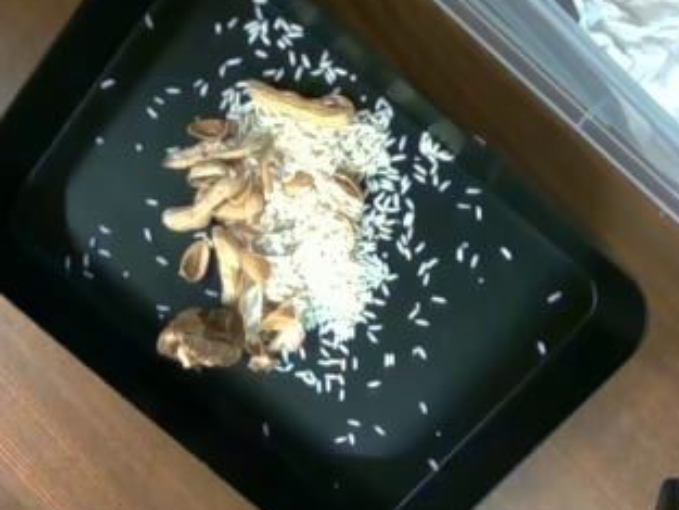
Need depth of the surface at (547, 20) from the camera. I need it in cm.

22.5

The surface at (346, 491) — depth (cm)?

35.7

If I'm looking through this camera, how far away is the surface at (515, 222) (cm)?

32.8

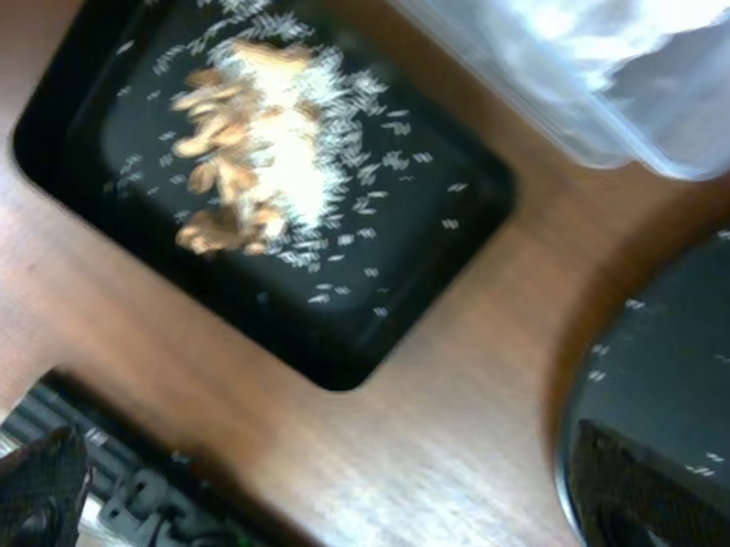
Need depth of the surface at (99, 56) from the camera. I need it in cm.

29.8

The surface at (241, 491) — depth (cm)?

39.9

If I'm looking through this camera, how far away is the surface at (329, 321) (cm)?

36.0

